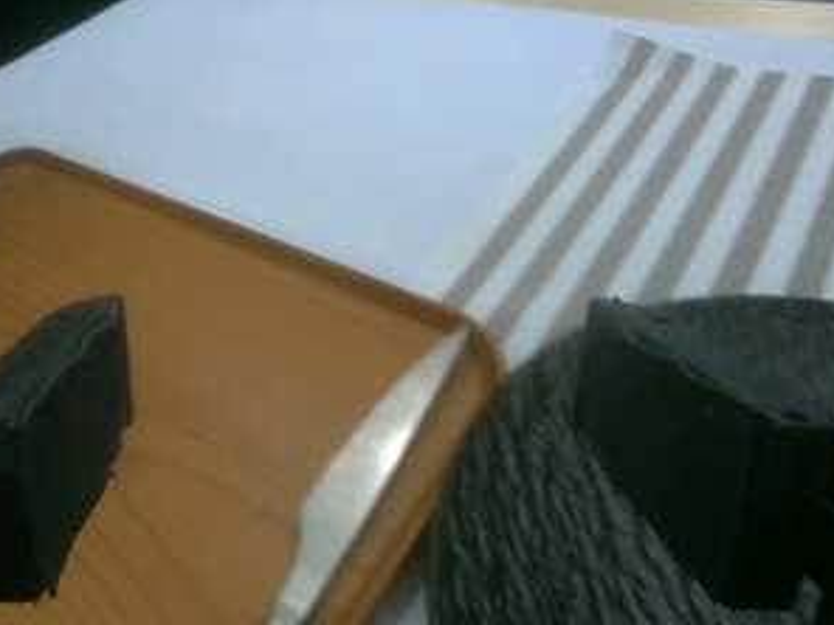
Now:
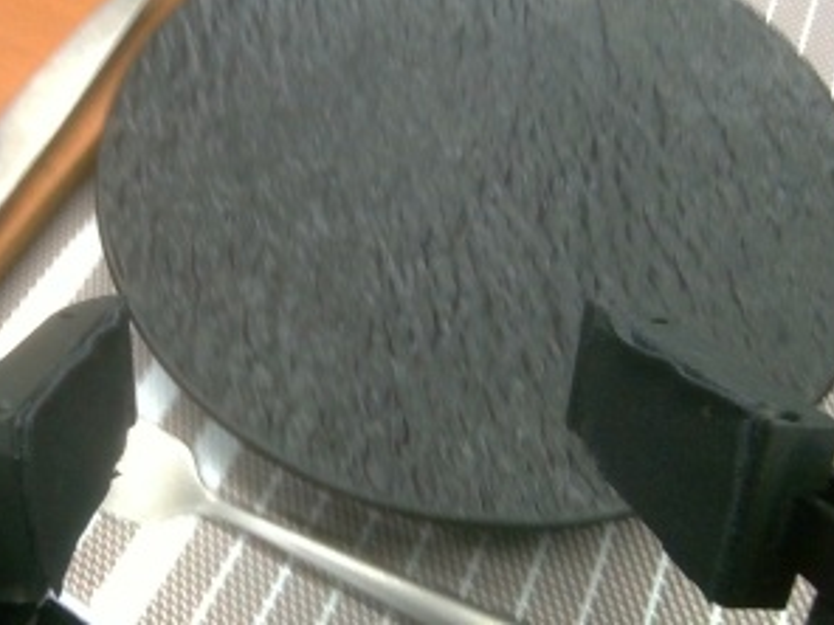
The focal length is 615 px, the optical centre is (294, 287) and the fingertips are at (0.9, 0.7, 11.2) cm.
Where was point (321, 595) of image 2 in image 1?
out of view
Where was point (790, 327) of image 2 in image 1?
out of view
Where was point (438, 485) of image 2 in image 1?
out of view
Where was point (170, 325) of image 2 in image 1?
out of view
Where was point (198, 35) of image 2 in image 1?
[512, 436]
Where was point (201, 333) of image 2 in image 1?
out of view
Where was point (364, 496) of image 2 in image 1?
out of view
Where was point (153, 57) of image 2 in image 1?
[471, 465]
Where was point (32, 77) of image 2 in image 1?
[336, 455]
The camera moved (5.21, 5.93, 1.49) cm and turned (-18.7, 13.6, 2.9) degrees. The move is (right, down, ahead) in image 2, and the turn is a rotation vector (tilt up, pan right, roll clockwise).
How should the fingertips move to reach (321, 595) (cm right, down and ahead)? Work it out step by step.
In image 1: out of view, so can't triangulate
Depth by eye ≈ 14.4 cm
Right of the camera = (x − centre x) × depth ÷ focal length = (321 − 294) × 14.4 ÷ 615 = 0.6 cm
Down from the camera = (y − centre y) × depth ÷ focal length = (595 − 287) × 14.4 ÷ 615 = 7.2 cm
Offset = (right, down, depth) − fingertips = (0.6, 7.2, 14.4) − (0.9, 0.7, 11.2) = (-0.3, 6.5, 3.2) cm
Would the fingertips close on that exact spot? no
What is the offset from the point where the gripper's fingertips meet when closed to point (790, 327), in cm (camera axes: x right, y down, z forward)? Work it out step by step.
In image 1: out of view, so can't triangulate
Depth by eye ≈ 14.6 cm
Right of the camera = (x − centre x) × depth ÷ focal length = (790 − 294) × 14.6 ÷ 615 = 11.8 cm
Down from the camera = (y − centre y) × depth ÷ focal length = (327 − 287) × 14.6 ÷ 615 = 0.9 cm
Offset = (right, down, depth) − fingertips = (11.8, 0.9, 14.6) − (0.9, 0.7, 11.2) = (10.9, 0.2, 3.4) cm
Would the fingertips close on that exact spot? no
